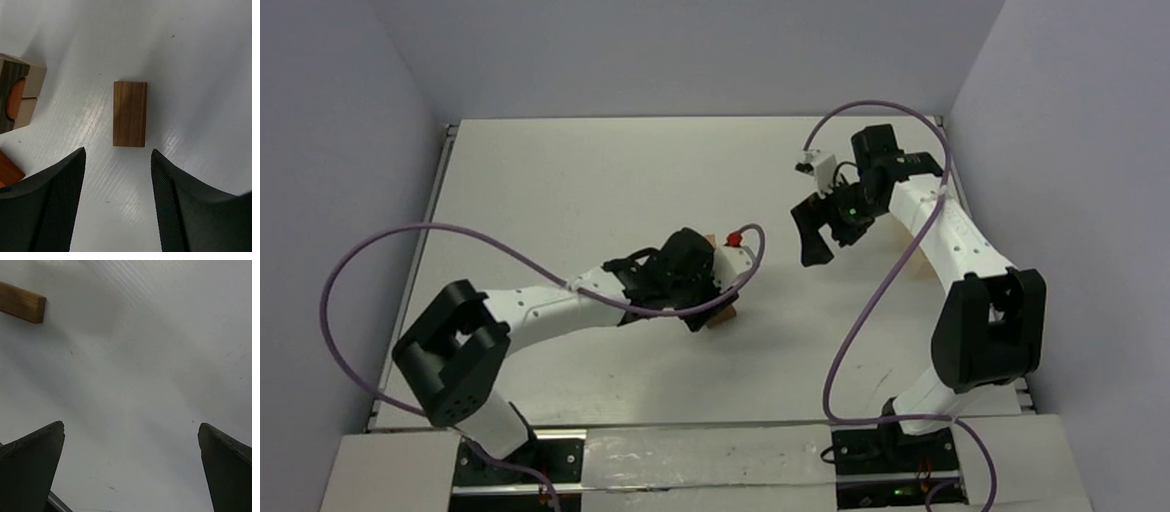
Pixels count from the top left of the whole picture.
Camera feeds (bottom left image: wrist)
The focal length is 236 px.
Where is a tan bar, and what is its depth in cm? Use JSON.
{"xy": [18, 301], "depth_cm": 25.7}
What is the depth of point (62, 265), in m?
0.246
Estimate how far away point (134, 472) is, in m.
0.317
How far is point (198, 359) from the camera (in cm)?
24.7
